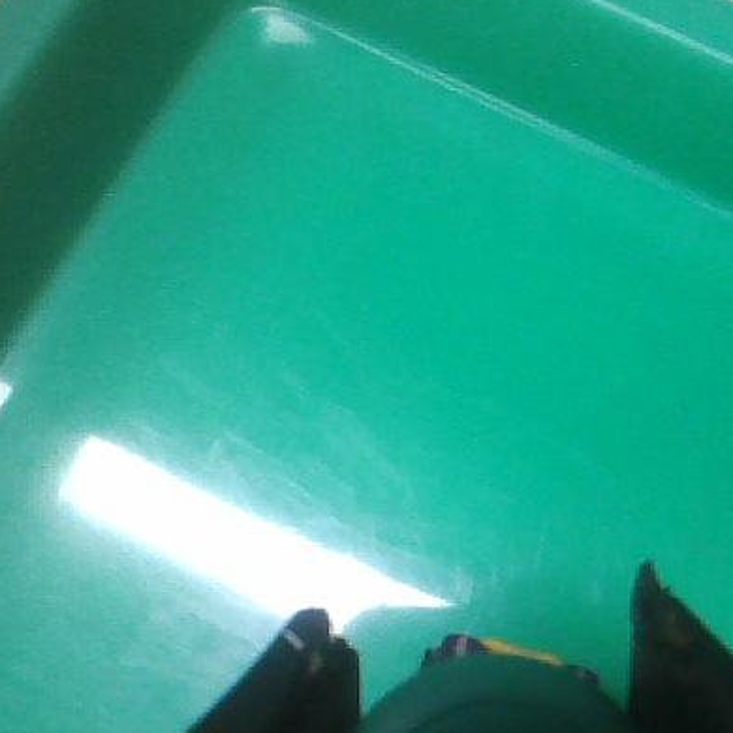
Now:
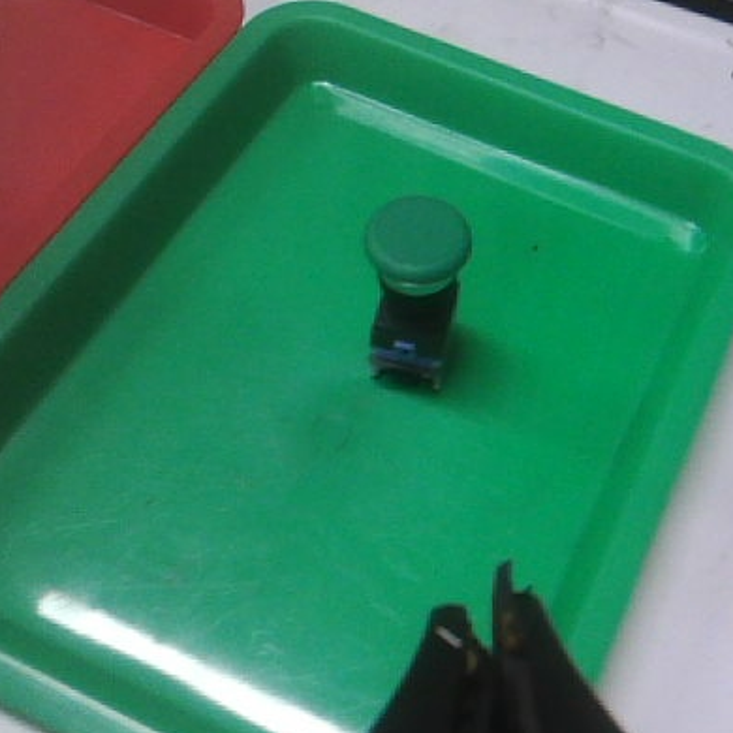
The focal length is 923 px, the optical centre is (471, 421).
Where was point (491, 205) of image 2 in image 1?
[663, 337]
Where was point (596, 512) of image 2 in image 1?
out of view
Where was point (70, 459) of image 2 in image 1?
out of view
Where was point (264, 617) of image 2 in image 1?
out of view
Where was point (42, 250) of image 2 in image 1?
out of view
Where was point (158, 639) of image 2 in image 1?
out of view
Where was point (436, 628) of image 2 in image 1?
on the gripper
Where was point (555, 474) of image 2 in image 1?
out of view
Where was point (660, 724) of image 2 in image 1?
out of view
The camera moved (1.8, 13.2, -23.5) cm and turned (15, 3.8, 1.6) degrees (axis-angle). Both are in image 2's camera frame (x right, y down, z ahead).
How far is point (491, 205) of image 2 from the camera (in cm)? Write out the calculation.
Same point in image 1: (663, 337)
Lens distortion: small
Corrected for the turn = (663, 337) rotated by (-15, -3.8, -1.6) degrees = (602, 576)
Shift in y = 576 − 205 = 371 px
Pixels from centre = 576 − 421 = 155 px
Depth = (focal length × move down − pixels from centre × move ahead) ÷ shift = (923 × 13.2 − 155 × (-23.5)) ÷ 371 = (12183.6 − (-3642.5)) ÷ 371 = 15826.1 ÷ 371 = 42.7 cm
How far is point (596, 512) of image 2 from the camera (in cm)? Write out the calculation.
Same point in image 1: out of view, so can't triangulate
Estimated depth ≈ 34.9 cm
